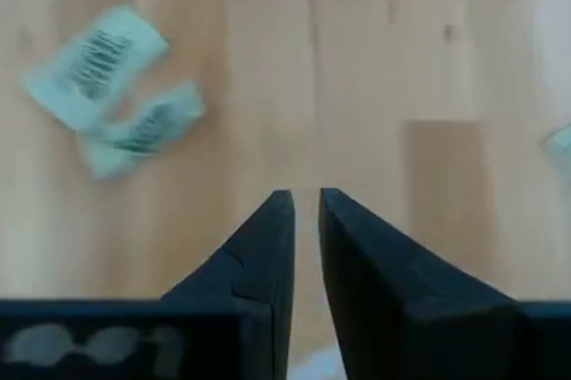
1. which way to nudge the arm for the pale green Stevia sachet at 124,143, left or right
Left.
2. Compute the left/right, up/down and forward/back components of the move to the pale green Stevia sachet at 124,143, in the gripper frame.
Left 0.076 metres, down 0.024 metres, forward 0.103 metres.
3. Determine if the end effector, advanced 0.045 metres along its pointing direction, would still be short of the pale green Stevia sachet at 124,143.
Yep.
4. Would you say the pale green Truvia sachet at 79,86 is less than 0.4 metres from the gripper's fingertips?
Yep.
